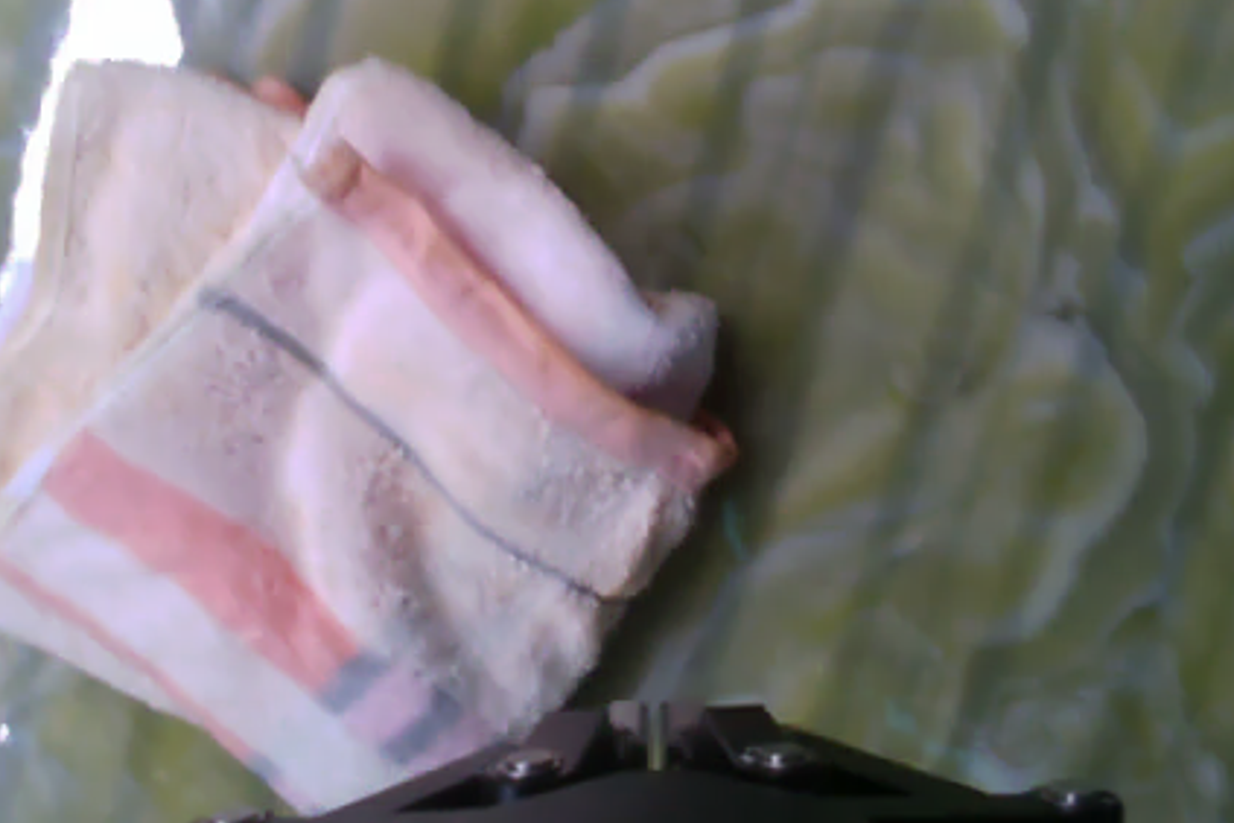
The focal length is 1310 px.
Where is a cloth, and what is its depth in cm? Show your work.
Location: (331, 520)
Endpoints: (42, 251), (624, 603)
Apparent size = sqrt((624 - 42)^2 + (603 - 251)^2) = 680 px
True size: about 17.7 cm
Depth = focal length * true size / apparent size = 1310 * 17.7 / 680 = 34.1 cm
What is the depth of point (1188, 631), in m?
0.384
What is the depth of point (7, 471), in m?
0.354
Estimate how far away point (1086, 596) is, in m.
0.385
